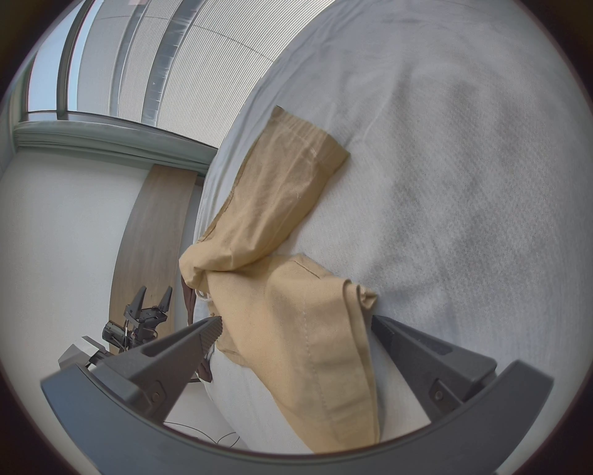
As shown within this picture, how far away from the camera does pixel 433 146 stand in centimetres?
6.7

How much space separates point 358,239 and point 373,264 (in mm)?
20

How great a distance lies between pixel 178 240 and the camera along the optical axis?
35.35 inches

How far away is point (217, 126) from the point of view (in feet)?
3.071

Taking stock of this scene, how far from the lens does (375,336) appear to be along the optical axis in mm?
79

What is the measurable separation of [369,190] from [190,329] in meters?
0.134

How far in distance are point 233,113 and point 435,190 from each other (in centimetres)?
126.1

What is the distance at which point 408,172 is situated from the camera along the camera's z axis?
0.262 feet

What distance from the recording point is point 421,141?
73 mm

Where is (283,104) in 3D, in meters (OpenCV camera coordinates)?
(-0.024, -0.253, 0.249)

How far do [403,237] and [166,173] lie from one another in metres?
1.502

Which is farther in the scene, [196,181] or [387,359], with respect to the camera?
[196,181]

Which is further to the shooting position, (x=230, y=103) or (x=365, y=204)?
(x=230, y=103)

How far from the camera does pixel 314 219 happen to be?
13.9 cm

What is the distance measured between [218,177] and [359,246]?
676 mm

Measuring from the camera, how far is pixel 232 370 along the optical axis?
9.50 inches

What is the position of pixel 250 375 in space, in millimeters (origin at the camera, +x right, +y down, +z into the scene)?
(-69, 207, 189)

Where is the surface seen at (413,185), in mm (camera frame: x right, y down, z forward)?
(68, -30, 77)

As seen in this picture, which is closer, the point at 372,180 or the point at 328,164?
the point at 372,180

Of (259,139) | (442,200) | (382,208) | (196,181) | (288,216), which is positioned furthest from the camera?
(196,181)

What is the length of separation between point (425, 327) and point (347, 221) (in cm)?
8.3

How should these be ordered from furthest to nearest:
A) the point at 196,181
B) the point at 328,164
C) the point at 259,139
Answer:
the point at 196,181, the point at 259,139, the point at 328,164

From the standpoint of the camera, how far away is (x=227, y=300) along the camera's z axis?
16.3 centimetres
